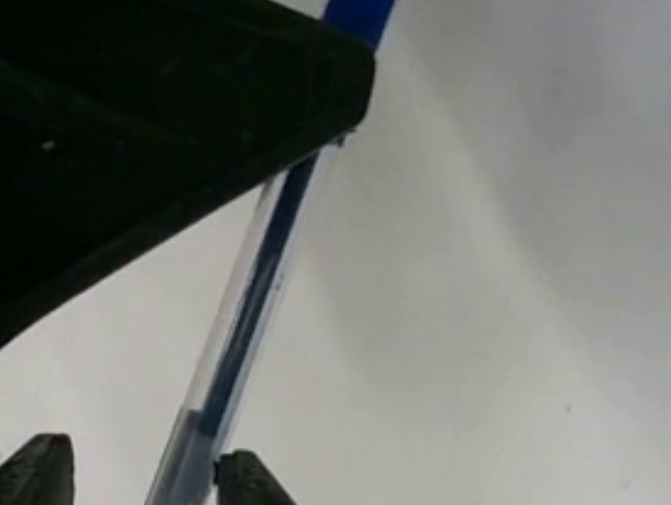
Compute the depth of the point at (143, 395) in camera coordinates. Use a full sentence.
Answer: From where the picture was taken, the point at (143, 395) is about 38.5cm away.
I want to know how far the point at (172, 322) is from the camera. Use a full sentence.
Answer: The image puts the point at (172, 322) at a depth of 36.8cm.
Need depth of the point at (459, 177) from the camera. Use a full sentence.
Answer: From the viewpoint of this photo, the point at (459, 177) is 28.7cm away.
